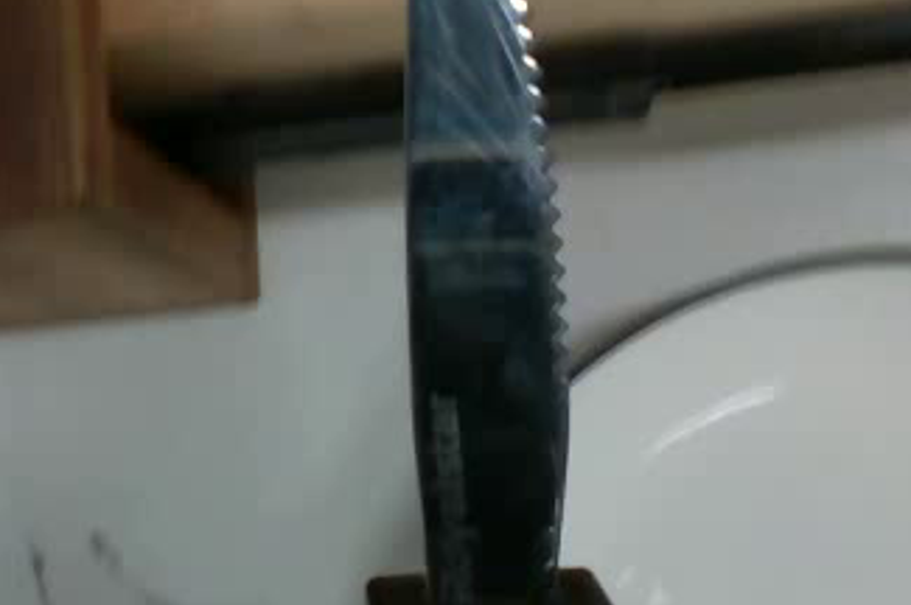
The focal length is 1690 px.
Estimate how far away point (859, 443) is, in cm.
34.1
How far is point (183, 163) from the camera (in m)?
0.318
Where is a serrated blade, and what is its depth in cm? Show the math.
Location: (483, 267)
Endpoints: (410, 206), (550, 200)
Span in the image = sqrt((550 - 410)**2 + (206 - 200)**2) = 140 px
Actual span ~ 1.4 cm
Distance from the camera = focal length * actual span / span in the image = 1690 * 1.4 / 140 = 16.9 cm
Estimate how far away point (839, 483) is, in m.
0.344
